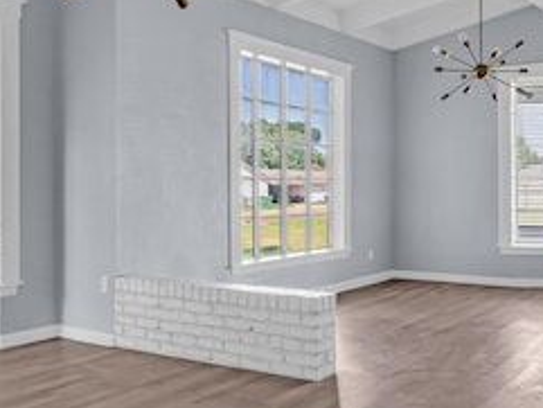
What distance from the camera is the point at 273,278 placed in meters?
7.39

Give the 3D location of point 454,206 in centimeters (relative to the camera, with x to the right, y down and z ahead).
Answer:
(209, 3, 905)

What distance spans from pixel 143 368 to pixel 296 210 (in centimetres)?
313

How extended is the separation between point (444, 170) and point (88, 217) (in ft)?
15.4

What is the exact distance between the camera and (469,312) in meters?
7.06

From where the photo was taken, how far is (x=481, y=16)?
821 centimetres

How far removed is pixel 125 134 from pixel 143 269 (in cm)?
101

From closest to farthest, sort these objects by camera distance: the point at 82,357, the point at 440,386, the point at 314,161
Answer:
the point at 440,386 < the point at 82,357 < the point at 314,161

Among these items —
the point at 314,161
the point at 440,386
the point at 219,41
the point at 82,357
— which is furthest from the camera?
the point at 314,161

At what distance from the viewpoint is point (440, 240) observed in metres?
9.16

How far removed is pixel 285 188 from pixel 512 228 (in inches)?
109

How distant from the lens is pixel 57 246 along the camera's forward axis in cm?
600

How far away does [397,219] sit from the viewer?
31.1ft

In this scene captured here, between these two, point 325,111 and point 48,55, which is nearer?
point 48,55

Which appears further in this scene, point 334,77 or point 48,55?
point 334,77

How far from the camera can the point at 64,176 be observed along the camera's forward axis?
5.99m

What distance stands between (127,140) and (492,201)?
4.65 meters

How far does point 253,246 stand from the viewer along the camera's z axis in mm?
7199

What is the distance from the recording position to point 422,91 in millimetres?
9256

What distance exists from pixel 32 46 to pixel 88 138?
2.61 ft

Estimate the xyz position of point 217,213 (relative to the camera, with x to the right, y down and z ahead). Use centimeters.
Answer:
(-45, 7, 664)

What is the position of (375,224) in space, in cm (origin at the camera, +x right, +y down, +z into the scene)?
(119, 23, 908)

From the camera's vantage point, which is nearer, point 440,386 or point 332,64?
point 440,386
